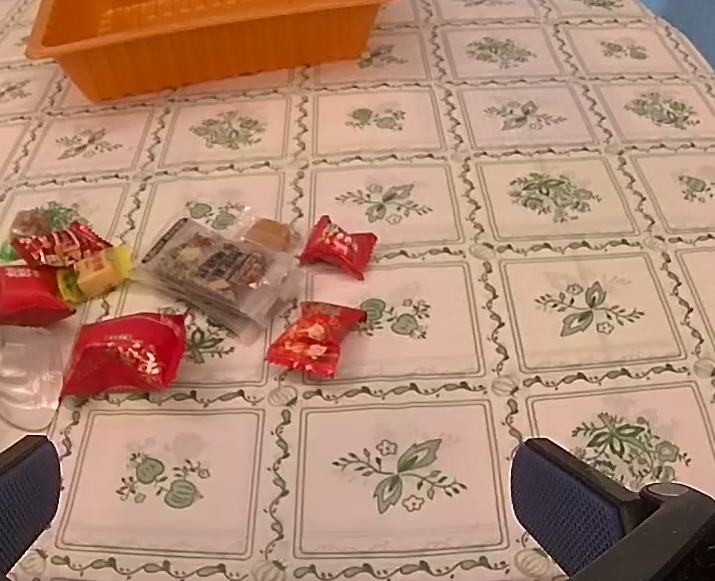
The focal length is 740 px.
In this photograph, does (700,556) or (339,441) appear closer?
(700,556)

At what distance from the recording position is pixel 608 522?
0.323 ft

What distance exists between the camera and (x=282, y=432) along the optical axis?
32.8 centimetres

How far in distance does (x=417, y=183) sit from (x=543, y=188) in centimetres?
7.6

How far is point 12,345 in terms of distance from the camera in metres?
0.341

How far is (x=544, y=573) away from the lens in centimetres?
27.1

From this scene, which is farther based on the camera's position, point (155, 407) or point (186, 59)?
point (186, 59)

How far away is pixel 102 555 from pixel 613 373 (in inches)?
9.56

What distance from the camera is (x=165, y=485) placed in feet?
1.016

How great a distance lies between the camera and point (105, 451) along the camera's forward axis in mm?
323

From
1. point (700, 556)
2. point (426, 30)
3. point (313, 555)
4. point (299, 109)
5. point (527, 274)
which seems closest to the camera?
point (700, 556)

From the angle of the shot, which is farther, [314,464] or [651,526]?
[314,464]

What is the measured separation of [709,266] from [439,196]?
0.532 feet

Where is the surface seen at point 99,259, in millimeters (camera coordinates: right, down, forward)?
(-142, -17, 395)

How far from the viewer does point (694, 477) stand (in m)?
0.296

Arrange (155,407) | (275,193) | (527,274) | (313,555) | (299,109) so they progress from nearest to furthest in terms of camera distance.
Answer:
(313,555), (155,407), (527,274), (275,193), (299,109)

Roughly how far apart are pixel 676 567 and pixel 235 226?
374 mm

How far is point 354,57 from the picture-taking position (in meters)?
0.549

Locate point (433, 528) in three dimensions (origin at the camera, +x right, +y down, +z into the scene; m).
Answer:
(0.032, 0.096, 0.291)

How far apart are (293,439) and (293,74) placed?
31.5cm

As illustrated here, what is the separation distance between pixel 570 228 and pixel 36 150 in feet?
1.202

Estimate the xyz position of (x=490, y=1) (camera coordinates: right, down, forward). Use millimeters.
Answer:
(120, -250, 612)

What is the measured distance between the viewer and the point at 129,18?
2.042ft
